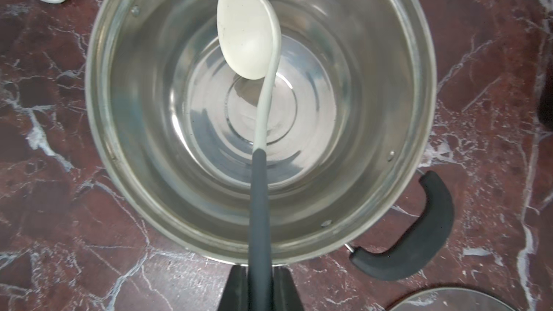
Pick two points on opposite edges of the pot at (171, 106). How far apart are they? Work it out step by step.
Physical size ~ 25.7 cm
Edge pixels: (86, 93), (435, 93)
Apparent size = 435 - 86 = 349 px
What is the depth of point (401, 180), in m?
0.183
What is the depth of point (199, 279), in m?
0.285
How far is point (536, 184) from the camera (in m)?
0.298
